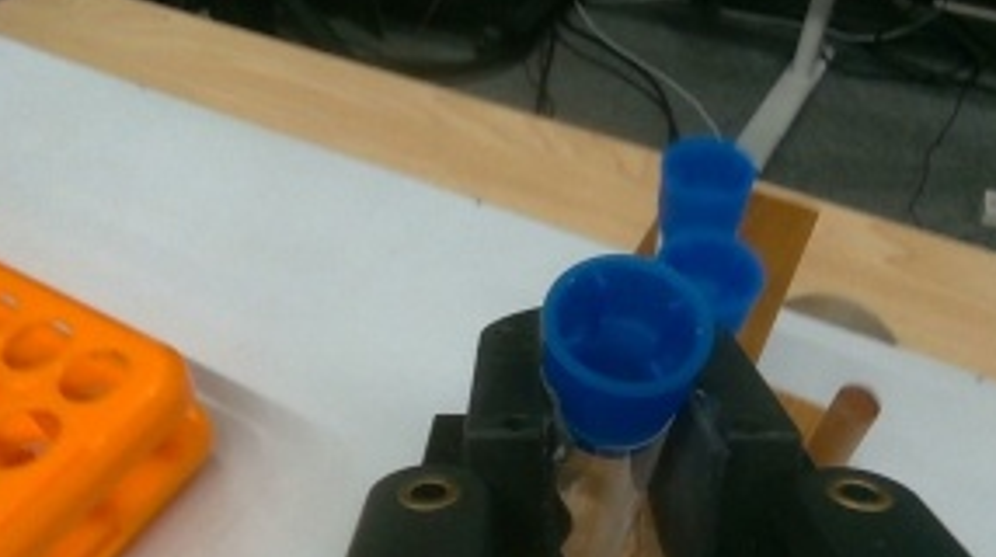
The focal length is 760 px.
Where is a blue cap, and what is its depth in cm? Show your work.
Position in the image: (625, 311)
Edge pixels: (628, 255), (628, 450)
Span in the image = 450 - 255 = 195 px
Actual span ≈ 2.2 cm
Distance = focal length * actual span / span in the image = 760 * 2.2 / 195 = 8.6 cm
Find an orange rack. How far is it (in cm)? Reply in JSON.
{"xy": [1, 426], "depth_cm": 18.8}
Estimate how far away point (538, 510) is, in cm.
7.6
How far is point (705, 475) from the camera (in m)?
0.08
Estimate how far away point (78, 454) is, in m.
0.18
